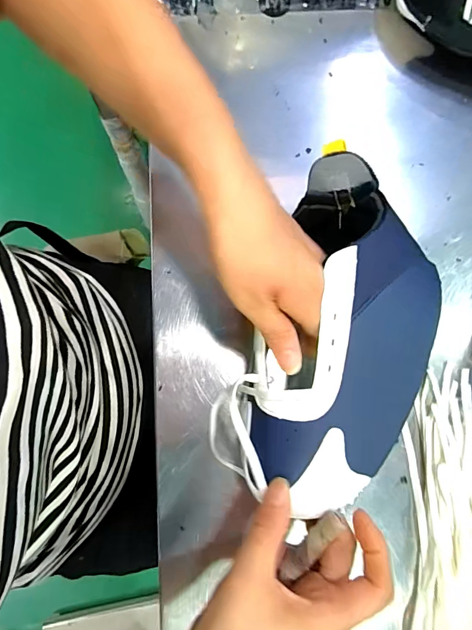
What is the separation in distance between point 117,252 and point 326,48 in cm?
36.7

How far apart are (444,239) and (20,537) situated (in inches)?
15.66

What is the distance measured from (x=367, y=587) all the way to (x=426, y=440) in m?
0.146

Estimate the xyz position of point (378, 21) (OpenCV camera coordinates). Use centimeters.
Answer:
(15.5, -31.8, 41.0)

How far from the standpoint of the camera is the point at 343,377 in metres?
0.245

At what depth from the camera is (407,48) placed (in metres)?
0.414

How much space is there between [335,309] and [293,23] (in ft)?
1.144

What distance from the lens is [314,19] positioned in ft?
1.327

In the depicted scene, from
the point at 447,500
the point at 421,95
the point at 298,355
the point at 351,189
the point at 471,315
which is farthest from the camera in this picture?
the point at 421,95

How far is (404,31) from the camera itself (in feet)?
1.359

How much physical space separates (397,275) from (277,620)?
21.3 centimetres

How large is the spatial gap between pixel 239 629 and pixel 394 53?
0.530m

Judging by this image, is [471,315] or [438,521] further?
[471,315]

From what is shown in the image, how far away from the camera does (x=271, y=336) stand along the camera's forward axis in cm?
24.0

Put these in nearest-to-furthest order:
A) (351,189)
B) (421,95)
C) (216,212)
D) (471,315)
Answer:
(216,212) < (351,189) < (471,315) < (421,95)

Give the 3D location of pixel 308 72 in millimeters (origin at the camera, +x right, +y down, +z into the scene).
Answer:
(75, -252, 392)

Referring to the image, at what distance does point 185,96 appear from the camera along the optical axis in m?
0.195

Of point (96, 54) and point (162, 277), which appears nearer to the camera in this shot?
point (96, 54)

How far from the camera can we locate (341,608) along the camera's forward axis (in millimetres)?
206

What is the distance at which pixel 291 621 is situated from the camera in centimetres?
20.2

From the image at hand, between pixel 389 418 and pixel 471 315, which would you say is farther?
pixel 471 315

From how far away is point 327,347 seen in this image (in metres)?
0.246

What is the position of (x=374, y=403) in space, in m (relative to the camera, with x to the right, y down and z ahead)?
(0.090, 0.058, 0.244)
